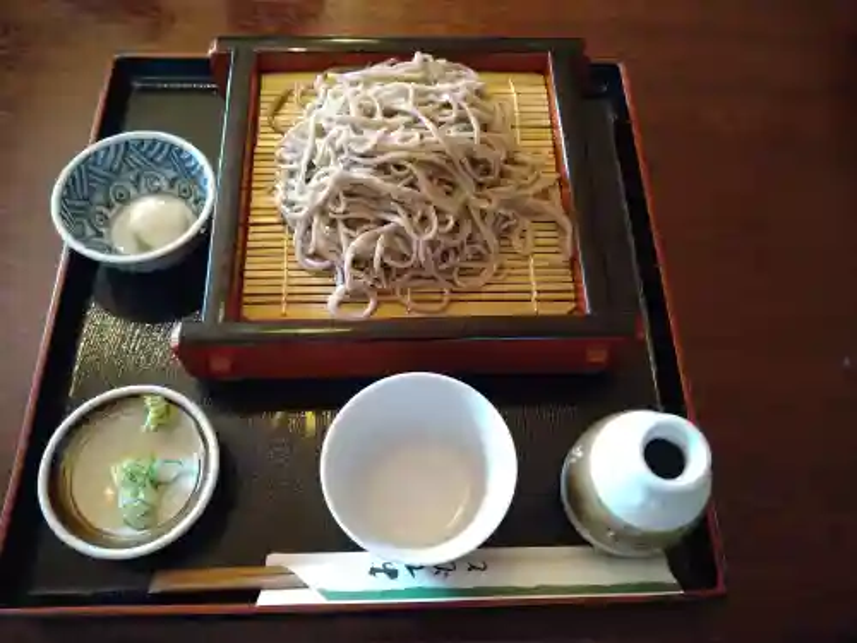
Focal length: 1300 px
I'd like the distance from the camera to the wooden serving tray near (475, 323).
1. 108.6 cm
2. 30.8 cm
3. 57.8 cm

3

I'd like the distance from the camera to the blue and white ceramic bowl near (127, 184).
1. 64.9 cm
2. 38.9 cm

1

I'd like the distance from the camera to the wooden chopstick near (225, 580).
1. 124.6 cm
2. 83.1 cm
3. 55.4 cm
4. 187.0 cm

3

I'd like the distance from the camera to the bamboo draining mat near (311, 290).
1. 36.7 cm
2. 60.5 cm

2

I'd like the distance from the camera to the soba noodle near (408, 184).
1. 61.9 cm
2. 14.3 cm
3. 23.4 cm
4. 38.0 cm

1

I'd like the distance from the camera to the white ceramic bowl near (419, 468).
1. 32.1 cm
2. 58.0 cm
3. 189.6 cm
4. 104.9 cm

2

